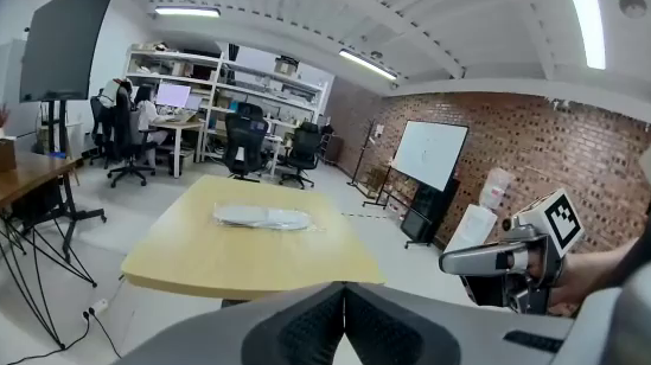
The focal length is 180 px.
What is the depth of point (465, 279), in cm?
19.8
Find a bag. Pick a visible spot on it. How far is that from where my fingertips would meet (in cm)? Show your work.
Where the fingertips would meet: at (355, 278), depth ≈ 11.0 cm
Bag: at (266, 216), depth ≈ 52.2 cm
Ahead = object depth − fingertip depth = 52.2 − 11.0 = 41.2 cm
Right of the fingertips ≈ -24.3 cm
Down from the fingertips ≈ 0.9 cm
Distance = √(ahead² + right² + down²) = √(41.2² + (-24.3)² + 0.9²) = 47.8 cm
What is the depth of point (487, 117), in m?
2.00
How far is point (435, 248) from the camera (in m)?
2.46
